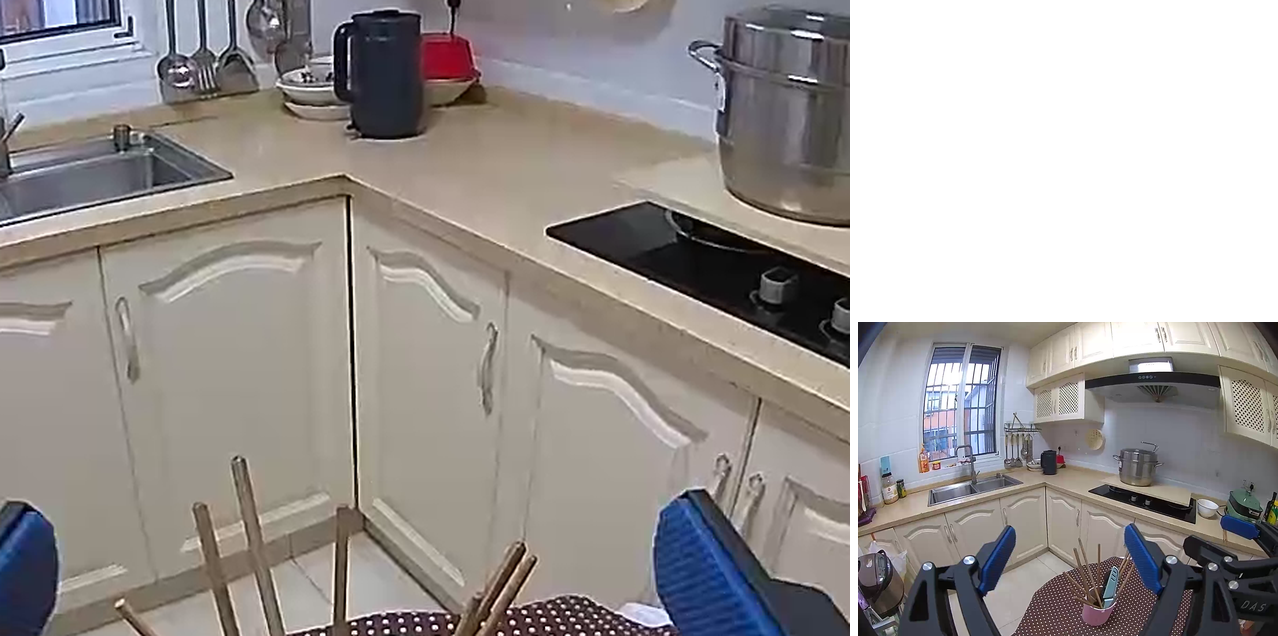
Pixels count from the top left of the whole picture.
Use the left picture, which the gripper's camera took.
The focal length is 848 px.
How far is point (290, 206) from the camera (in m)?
1.383
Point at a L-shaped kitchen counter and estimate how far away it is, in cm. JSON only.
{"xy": [489, 173], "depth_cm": 139.0}
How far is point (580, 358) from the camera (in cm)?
100.1
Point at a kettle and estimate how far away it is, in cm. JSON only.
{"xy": [386, 73], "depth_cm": 155.1}
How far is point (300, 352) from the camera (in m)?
1.481
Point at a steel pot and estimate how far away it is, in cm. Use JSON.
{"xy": [819, 118], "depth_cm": 84.3}
